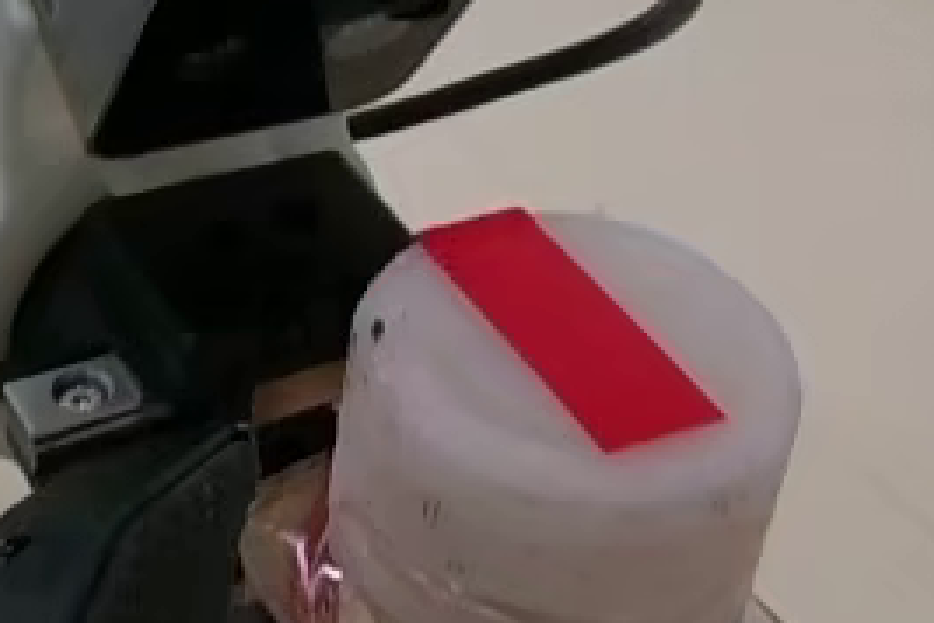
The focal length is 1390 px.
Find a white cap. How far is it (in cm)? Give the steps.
Position in the image: (554, 568)
Edge pixels: (339, 423), (778, 490)
Apparent span = sqrt((778 - 339)^2 + (490 - 423)^2) = 444 px
True span ≈ 4.0 cm
Depth = focal length * true span / apparent span = 1390 * 4.0 / 444 = 12.5 cm
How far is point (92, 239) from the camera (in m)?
0.174
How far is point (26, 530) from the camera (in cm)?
8.0
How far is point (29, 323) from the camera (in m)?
0.187
